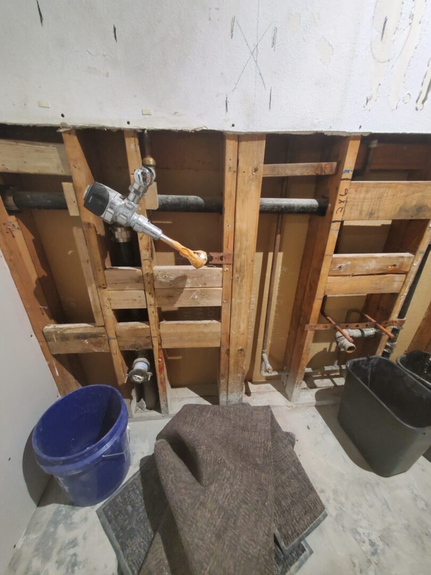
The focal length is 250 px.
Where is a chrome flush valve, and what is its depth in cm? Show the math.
Location: (129, 210)
Endpoints: (93, 182), (206, 262)
Size in pixels = √((206 - 93)² + (262 - 182)²) = 138 px
Actual size ≈ 37.9 cm
Depth = focal length × actual size / size in pixels = 250 × 37.9 / 138 = 68.7 cm
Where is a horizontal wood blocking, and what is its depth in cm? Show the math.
Location: (131, 337)
Endpoints: (47, 338), (219, 331)
Size in pixels = √((219 - 47)² + (338 - 331)²) = 172 px
Actual size ≈ 65.8 cm
Depth = focal length × actual size / size in pixels = 250 × 65.8 / 172 = 95.6 cm
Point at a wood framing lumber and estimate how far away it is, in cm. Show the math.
Location: (149, 279)
Endpoints: (129, 130), (165, 412)
Size in pixels = √((165 - 129)² + (412 - 130)²) = 284 px
Actual size ≈ 99.8 cm
Depth = focal length × actual size / size in pixels = 250 × 99.8 / 284 = 87.9 cm
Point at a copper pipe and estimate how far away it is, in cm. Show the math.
Location: (379, 326)
Endpoints: (363, 313), (393, 337)
Size in pixels = √((393 - 363)² + (337 - 313)²) = 38 px
Actual size ≈ 16.0 cm
Depth = focal length × actual size / size in pixels = 250 × 16.0 / 38 = 105.3 cm
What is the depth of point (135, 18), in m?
0.595
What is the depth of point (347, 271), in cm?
93.6
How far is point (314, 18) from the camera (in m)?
0.623
